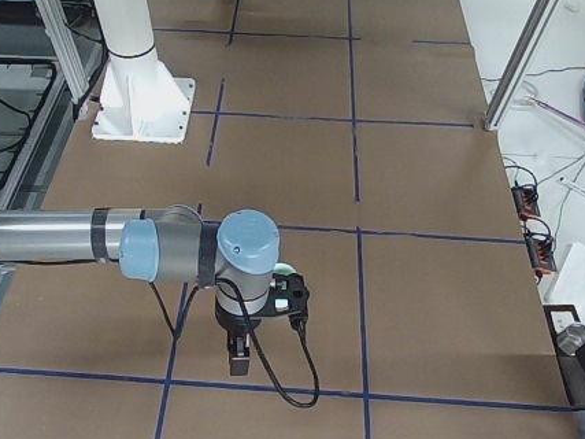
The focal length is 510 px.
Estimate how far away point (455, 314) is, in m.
1.112
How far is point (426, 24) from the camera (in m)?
1.766
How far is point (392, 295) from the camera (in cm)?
114.0
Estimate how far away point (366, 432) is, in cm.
96.6
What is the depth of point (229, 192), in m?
1.308
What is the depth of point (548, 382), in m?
1.026
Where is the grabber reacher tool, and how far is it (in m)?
(565, 114), 1.642 m
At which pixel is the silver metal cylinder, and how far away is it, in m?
(573, 336), 1.099 m
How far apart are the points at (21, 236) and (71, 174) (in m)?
0.673
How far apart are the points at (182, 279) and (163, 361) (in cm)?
47.9
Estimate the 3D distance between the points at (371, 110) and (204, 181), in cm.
55.5
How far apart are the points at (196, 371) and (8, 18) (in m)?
3.169
